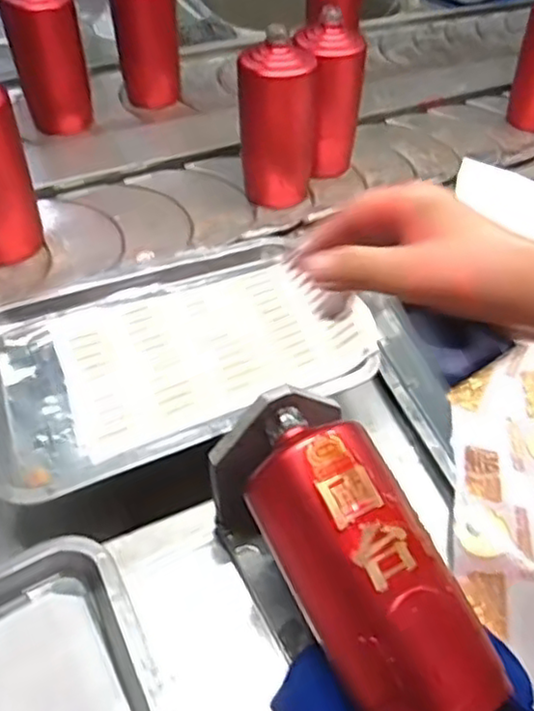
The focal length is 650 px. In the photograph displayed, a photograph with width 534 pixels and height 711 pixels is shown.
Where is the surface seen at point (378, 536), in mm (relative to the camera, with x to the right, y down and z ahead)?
(62, 97, 366)

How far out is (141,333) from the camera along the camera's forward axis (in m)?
0.57

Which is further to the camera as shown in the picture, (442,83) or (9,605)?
(442,83)

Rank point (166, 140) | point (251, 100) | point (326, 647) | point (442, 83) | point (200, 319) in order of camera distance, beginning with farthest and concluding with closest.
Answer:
point (442, 83), point (166, 140), point (251, 100), point (200, 319), point (326, 647)

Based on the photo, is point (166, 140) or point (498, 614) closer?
point (498, 614)

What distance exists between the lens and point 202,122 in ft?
2.88

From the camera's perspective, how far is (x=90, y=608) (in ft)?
1.54

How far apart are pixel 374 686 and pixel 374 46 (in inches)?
40.97

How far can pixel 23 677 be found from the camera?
44.7cm

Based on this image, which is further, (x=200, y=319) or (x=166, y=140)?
(x=166, y=140)

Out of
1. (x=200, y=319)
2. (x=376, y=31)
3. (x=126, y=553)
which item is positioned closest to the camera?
(x=126, y=553)

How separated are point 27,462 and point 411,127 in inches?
26.90

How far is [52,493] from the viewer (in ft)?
1.54

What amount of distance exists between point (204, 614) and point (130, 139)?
0.62 m

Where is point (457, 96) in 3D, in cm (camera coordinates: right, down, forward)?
(29.5, -40.3, 94.7)

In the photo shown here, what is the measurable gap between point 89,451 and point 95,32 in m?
0.73

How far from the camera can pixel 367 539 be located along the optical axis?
365mm

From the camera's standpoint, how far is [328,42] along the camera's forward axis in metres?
0.69

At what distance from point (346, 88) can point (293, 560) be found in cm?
55.3

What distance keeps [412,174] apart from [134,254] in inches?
14.53

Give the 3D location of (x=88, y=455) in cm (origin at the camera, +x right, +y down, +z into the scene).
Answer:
(-12.6, 6.9, 50.3)

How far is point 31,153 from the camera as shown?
2.794 feet

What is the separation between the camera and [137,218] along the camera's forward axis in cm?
75.1
